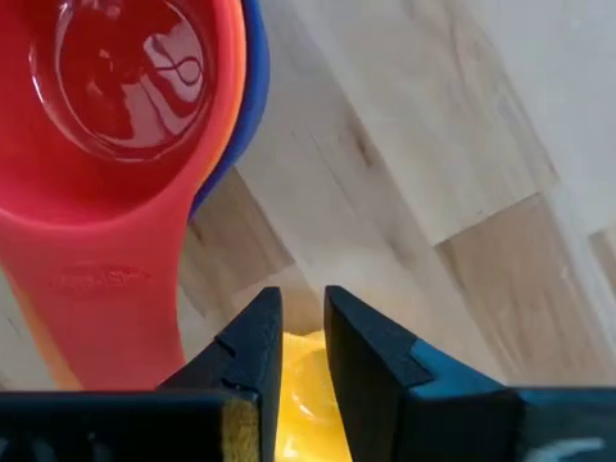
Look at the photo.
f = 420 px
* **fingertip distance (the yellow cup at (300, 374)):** 0.051 meters.
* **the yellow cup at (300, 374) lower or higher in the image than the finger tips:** Lower.
